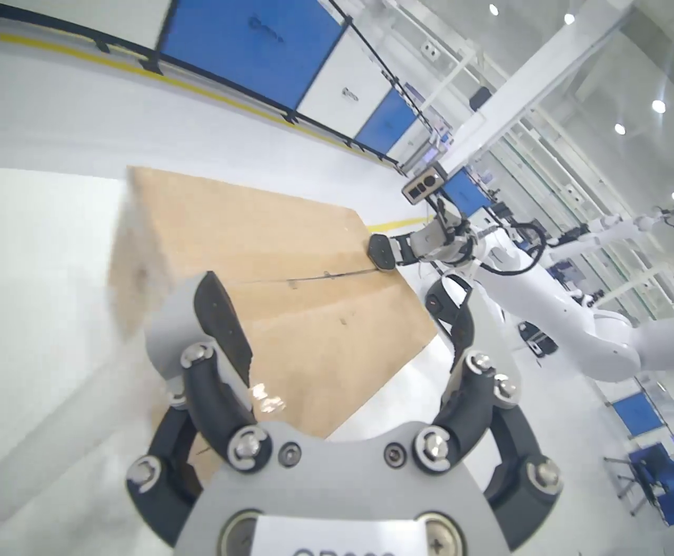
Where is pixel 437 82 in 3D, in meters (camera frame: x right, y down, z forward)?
(2.092, -4.359, 5.384)

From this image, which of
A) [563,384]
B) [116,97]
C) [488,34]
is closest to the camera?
[116,97]

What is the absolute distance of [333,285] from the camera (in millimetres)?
264

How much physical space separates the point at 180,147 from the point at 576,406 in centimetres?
576.0

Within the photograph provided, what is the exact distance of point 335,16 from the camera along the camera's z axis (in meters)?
2.13

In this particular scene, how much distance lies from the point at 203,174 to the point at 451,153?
581.8 centimetres

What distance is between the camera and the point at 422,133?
16.242 ft

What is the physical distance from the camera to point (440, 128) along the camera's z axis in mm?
5575

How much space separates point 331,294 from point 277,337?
83 mm

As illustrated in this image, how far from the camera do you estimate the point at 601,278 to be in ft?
14.34

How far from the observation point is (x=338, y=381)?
199mm

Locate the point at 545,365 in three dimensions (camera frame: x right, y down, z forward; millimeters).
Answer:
(3124, 1343, 3730)

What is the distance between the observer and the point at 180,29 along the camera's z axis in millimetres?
1596

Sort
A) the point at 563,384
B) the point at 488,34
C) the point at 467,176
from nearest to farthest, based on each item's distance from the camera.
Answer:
the point at 563,384 < the point at 488,34 < the point at 467,176

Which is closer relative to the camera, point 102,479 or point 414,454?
point 414,454

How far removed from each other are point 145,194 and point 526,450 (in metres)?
0.25

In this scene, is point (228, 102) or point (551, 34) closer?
point (228, 102)

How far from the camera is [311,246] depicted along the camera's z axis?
27.5 cm

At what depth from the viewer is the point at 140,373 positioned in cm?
23.9

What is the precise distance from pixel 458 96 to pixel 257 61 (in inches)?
205.71

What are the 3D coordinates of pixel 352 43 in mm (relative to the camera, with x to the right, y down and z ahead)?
(96, -2402, 2451)

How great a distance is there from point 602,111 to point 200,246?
7332 millimetres

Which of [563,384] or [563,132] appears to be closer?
[563,384]
